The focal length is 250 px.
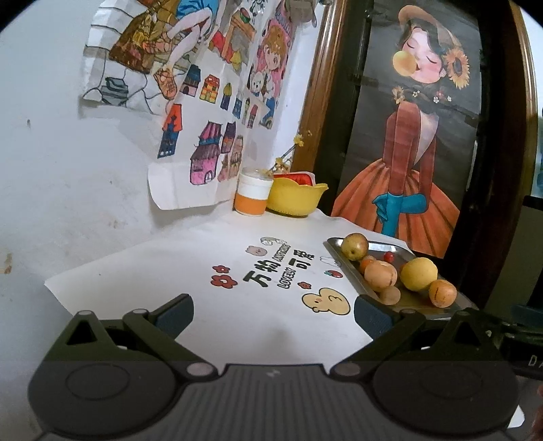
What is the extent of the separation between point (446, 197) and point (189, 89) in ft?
3.586

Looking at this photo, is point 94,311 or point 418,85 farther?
point 418,85

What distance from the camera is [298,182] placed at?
67.2 cm

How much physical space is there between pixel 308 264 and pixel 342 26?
874 millimetres

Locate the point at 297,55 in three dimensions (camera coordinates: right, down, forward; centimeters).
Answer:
(8.4, -63.4, 72.2)

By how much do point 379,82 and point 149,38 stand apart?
39.24 inches

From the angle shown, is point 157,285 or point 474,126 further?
point 474,126

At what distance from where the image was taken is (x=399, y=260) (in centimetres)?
49.7

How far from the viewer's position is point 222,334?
199mm

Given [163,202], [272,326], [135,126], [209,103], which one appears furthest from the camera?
[209,103]

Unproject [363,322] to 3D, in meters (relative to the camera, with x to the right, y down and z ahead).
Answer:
(0.049, 0.048, 0.125)

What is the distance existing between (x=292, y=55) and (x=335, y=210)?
2.148 ft

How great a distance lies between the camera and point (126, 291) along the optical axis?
209 mm

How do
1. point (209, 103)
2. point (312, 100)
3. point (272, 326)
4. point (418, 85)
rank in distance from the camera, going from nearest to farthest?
point (272, 326) → point (209, 103) → point (312, 100) → point (418, 85)

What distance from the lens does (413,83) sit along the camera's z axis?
83.4 cm

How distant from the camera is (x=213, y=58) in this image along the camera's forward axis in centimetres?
32.8

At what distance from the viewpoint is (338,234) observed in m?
0.633

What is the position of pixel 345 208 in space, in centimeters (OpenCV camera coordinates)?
(30.7, -11.5, 104.4)

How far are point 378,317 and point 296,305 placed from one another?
170 millimetres

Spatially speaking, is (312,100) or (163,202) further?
(312,100)

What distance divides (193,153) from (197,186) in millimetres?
60

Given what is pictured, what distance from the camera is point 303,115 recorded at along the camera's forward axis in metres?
0.780

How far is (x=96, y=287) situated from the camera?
196 millimetres
